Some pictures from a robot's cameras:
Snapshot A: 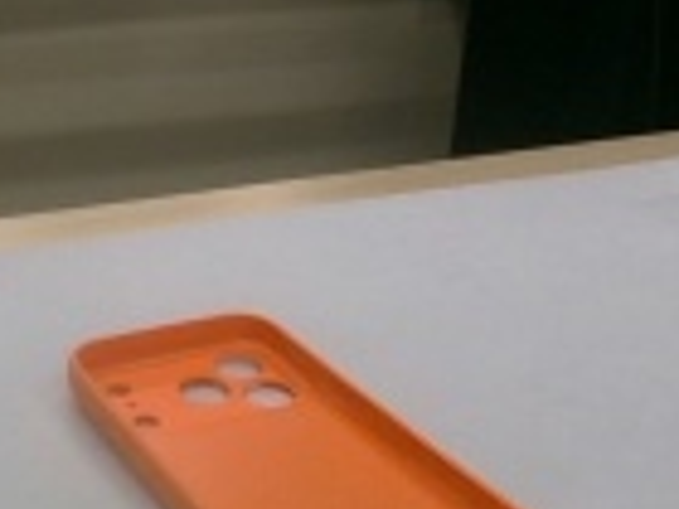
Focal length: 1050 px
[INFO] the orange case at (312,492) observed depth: 28.3 cm
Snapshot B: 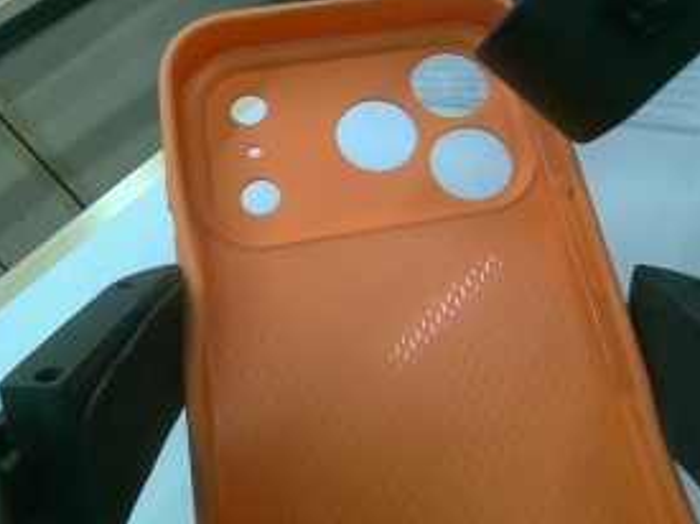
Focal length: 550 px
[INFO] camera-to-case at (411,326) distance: 9.0 cm
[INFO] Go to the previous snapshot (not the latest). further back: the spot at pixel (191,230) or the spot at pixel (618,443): The spot at pixel (191,230)
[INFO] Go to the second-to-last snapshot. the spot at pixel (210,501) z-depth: 27.4 cm
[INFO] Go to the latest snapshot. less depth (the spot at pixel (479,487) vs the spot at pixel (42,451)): The spot at pixel (42,451)
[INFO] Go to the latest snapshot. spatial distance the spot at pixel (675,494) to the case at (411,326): 4.4 cm
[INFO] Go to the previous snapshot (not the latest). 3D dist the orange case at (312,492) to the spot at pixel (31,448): 8.1 cm
